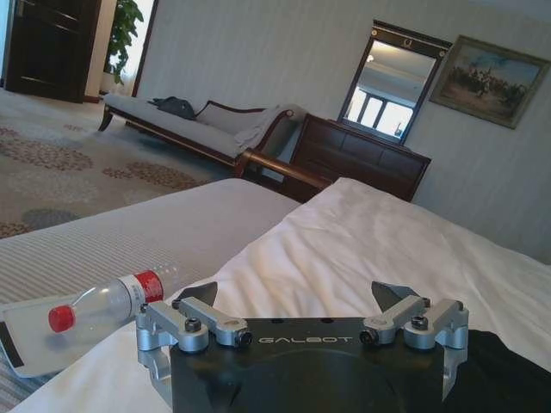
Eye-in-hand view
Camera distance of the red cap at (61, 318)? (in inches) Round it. 17 in from the camera.
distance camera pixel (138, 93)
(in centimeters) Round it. It's 383 cm away.
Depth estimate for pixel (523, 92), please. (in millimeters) Estimated at 2908 mm.
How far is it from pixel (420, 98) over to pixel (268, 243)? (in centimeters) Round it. Looks like 306 cm.
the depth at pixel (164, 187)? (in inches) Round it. 96 in from the camera.
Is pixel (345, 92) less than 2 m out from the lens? nope
